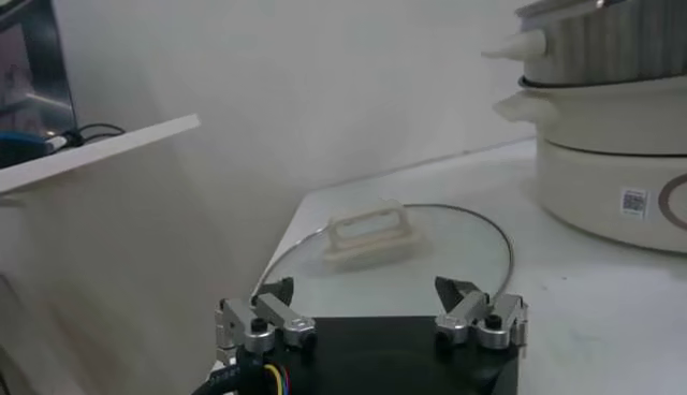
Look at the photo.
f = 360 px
[request] Along the viewing direction, how far away is the spot at pixel <3, 234>?
[reply] Roughly 872 mm.
[request] If I'm looking through this camera, how far away is the spot at pixel <394, 227>?
[reply] Roughly 394 mm.
[request] Distance of the spot at pixel <320, 313> from the lens?
[reply] Roughly 354 mm.
[request] Do you think the spot at pixel <515, 257> or the spot at pixel <625, 73> is closer to the camera?
[reply] The spot at pixel <625, 73>.
